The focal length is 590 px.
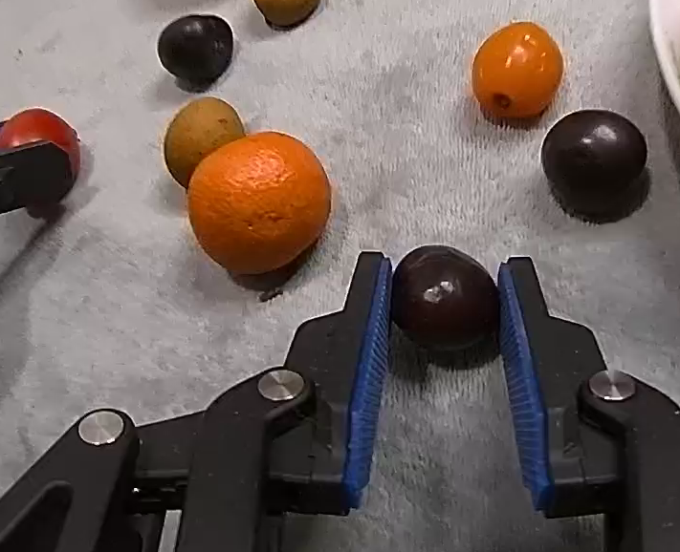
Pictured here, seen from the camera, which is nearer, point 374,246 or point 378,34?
point 374,246

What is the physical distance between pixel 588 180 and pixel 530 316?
0.141 feet

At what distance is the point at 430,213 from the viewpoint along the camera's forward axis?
0.483 feet

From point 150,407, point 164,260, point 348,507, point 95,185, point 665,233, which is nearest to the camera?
point 348,507

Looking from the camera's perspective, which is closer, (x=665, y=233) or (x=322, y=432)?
(x=322, y=432)

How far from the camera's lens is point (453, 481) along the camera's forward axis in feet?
0.383

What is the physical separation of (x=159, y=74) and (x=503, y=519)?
0.190 m

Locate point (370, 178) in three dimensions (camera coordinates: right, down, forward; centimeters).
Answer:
(0.8, -2.6, 15.8)

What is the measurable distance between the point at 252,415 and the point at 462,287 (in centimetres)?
5.3

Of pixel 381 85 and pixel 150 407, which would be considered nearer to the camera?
pixel 150 407

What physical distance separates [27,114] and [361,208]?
0.126 m

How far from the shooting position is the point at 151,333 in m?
0.158

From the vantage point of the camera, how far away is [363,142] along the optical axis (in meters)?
0.164

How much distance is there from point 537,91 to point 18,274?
178 mm

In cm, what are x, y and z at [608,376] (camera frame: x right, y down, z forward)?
(3.8, 1.7, 8.0)

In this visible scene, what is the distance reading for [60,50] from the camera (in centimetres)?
24.4

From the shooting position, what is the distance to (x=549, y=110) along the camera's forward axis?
14.7 centimetres

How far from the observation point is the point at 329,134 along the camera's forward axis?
0.556ft

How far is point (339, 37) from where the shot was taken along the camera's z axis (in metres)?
0.186

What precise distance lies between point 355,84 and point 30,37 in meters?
0.200

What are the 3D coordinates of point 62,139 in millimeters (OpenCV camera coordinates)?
(-97, -41, 184)

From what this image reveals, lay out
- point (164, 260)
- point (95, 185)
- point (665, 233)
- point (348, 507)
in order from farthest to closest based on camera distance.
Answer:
point (95, 185) → point (164, 260) → point (665, 233) → point (348, 507)

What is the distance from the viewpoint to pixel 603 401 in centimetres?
7.6
